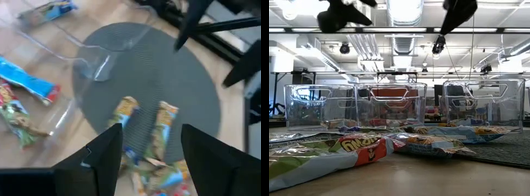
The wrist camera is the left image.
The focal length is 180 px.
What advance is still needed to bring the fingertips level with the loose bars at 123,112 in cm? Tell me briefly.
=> Close to 22 centimeters.
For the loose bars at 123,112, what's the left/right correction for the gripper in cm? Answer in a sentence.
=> It's 3 centimeters to the left.
